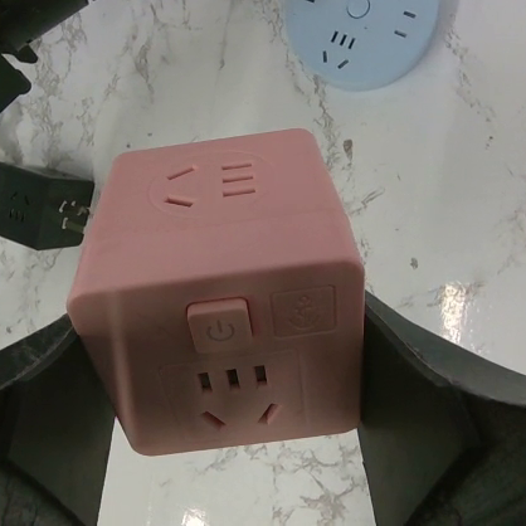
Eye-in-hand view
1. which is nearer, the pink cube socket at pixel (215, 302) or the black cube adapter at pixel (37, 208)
pink cube socket
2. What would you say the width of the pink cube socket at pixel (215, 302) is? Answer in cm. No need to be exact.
6
